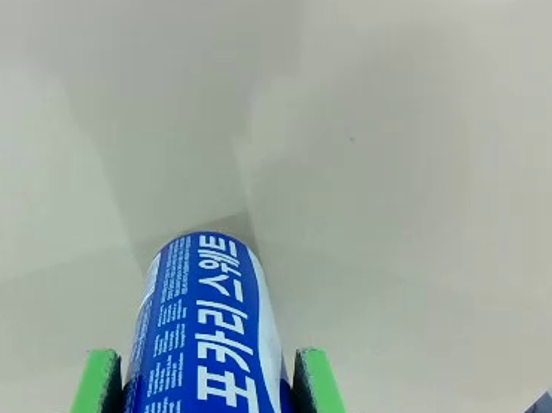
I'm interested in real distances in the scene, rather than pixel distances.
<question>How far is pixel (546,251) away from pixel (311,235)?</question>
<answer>122 mm</answer>
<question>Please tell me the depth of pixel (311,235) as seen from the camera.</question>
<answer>235 mm</answer>
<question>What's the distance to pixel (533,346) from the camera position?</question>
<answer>266 mm</answer>
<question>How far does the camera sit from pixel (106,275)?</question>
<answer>233 mm</answer>
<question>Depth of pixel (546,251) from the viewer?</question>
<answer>248 mm</answer>
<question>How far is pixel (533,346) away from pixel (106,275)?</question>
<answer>225 mm</answer>
